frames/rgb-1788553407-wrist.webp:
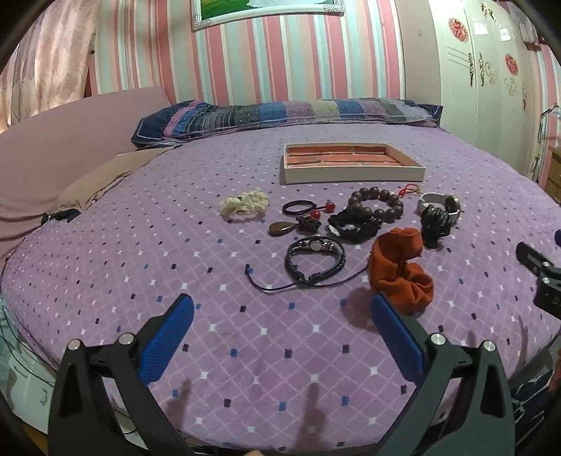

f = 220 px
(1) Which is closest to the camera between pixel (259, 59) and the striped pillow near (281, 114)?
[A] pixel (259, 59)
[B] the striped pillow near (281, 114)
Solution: [B]
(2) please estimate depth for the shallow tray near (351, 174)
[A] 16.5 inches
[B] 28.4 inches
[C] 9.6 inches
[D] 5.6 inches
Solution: [A]
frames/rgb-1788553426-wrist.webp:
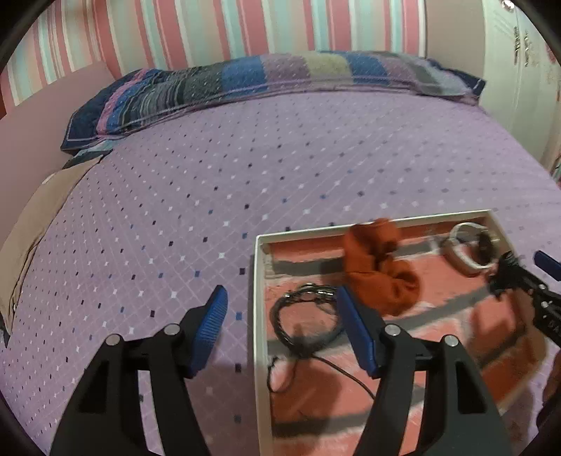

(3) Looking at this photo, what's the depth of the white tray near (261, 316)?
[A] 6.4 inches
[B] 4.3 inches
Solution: [A]
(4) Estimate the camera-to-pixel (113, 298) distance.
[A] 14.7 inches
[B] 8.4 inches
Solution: [B]
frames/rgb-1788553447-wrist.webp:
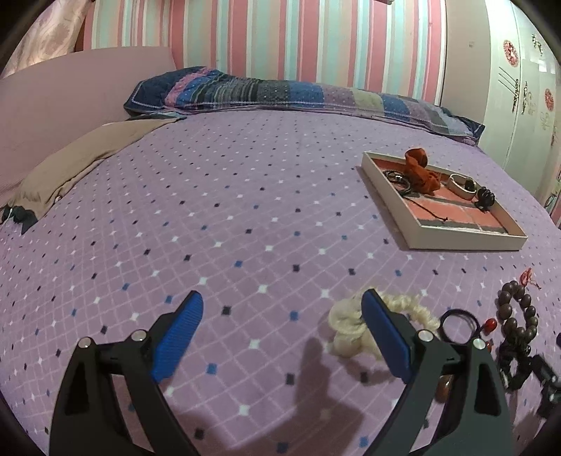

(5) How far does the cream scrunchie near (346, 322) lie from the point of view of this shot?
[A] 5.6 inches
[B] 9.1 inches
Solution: [A]
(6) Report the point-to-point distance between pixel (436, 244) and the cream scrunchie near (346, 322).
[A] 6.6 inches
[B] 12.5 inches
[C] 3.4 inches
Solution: [A]
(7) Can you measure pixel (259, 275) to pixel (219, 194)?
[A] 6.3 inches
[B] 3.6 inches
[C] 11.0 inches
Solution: [A]
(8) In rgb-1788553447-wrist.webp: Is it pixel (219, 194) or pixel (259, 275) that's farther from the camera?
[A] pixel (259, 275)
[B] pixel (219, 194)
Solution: [B]
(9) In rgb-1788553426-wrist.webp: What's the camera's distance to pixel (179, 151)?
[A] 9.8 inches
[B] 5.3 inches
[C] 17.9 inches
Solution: [C]
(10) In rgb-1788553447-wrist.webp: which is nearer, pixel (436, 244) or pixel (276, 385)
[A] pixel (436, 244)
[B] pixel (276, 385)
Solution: [B]
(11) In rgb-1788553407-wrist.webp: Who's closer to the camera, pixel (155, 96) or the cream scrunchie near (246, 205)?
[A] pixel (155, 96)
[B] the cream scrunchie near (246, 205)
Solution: [B]
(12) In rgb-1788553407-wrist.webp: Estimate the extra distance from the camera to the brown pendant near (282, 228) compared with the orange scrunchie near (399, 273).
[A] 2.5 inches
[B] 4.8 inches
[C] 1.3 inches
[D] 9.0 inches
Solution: [B]
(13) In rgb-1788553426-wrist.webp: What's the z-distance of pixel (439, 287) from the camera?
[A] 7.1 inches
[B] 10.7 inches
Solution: [A]
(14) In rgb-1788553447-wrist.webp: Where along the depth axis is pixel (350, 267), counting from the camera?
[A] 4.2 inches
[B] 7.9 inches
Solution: [B]
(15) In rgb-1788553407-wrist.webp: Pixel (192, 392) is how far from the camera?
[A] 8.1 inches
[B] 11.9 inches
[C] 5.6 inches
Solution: [C]
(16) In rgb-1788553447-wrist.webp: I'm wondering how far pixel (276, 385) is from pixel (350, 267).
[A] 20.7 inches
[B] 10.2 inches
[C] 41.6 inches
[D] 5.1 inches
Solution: [D]
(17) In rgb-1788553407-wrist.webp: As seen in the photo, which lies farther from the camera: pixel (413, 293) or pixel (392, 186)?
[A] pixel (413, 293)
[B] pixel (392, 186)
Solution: [B]
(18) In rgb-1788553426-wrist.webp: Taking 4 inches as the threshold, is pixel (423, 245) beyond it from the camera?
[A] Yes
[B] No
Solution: [A]
